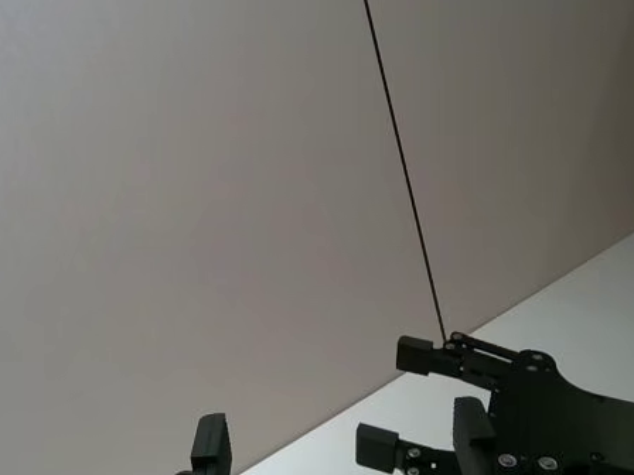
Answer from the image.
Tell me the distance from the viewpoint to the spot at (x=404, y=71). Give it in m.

0.552m

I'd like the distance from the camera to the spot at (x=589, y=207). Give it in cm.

69.9cm

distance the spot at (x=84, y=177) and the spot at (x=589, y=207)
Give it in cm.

58.8cm

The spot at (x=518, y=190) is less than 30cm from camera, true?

no

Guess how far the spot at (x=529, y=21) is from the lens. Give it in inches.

24.0in

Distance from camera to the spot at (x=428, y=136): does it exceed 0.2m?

yes

